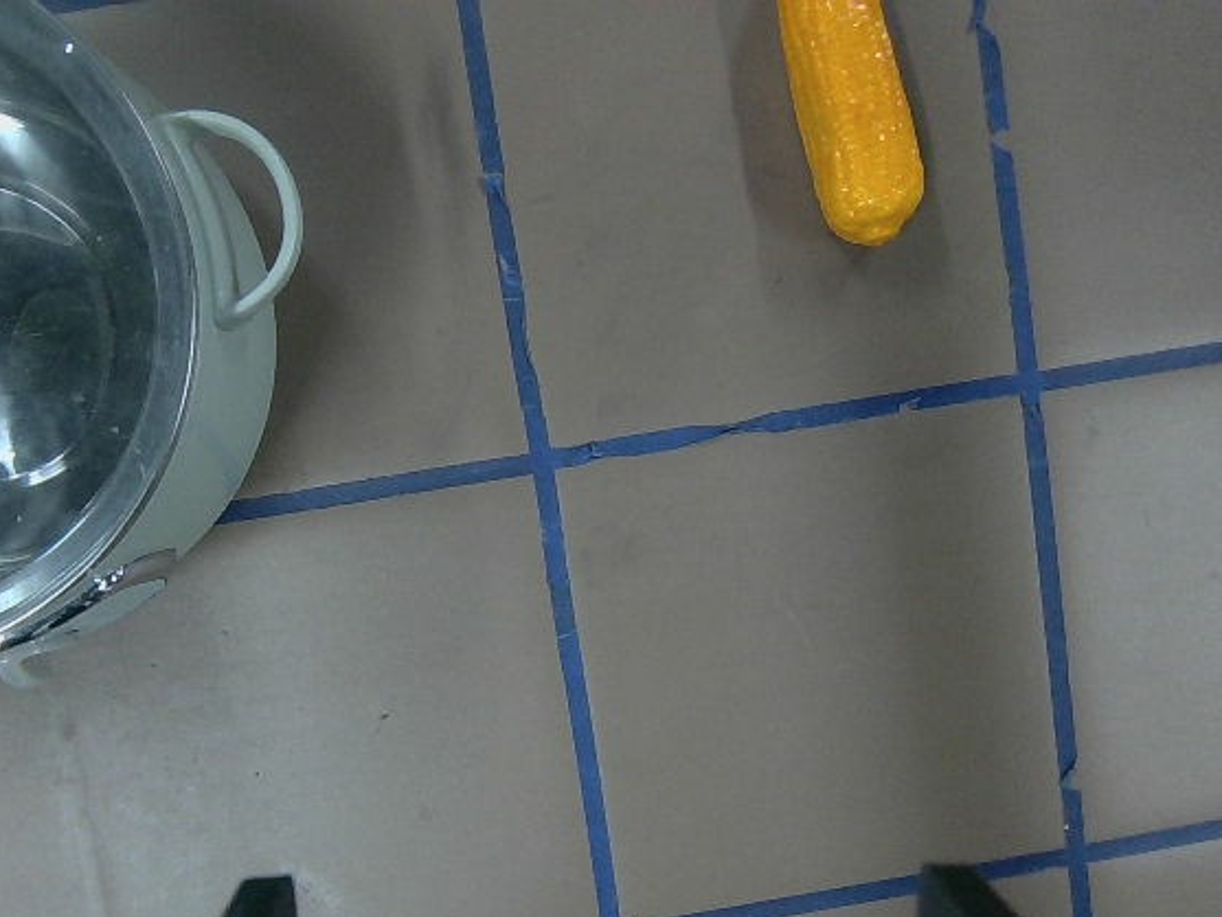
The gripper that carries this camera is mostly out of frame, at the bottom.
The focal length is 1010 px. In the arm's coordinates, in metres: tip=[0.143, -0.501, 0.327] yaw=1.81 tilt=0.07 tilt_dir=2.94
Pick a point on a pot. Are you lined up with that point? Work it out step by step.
Pot: at (18, 330)
Spot straight below the gripper: (534, 626)
Offset right in the picture ≈ -0.211 m
Offset up in the picture ≈ 0.135 m
Picture right, in the arm's axes = (cos(yaw), sin(yaw)) = (cos(1.81), sin(1.81)) = (-0.237, 0.972)
Picture up, in the arm's axes = (-sin(yaw), cos(yaw)) = (-0.972, -0.237)
Move = offset right × picture right + offset up × picture up = -0.211 × (-0.237, 0.972) + 0.135 × (-0.972, -0.237) = (-0.081, -0.237) m
New position = tip + move = (0.143, -0.501) + (-0.081, -0.237) = (0.062, -0.738) m
Distance to move = √((-0.081)² + (-0.237)²) = 0.250 m
Lined up (within 0.02 m)? 0.250 ≥ 0.02, so no
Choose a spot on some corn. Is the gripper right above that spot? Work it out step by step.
Corn: at (850, 112)
Spot straight below the gripper: (534, 626)
Offset right in the picture ≈ 0.138 m
Offset up in the picture ≈ 0.224 m
Picture right, in the arm's axes = (cos(yaw), sin(yaw)) = (cos(1.81), sin(1.81)) = (-0.237, 0.972)
Picture up, in the arm's axes = (-sin(yaw), cos(yaw)) = (-0.972, -0.237)
Move = offset right × picture right + offset up × picture up = 0.138 × (-0.237, 0.972) + 0.224 × (-0.972, -0.237) = (-0.250, 0.081) m
New position = tip + move = (0.143, -0.501) + (-0.250, 0.081) = (-0.107, -0.420) m
Distance to move = √((-0.250)² + 0.081²) = 0.263 m
Lined up (within 0.02 m)? 0.263 ≥ 0.02, so no
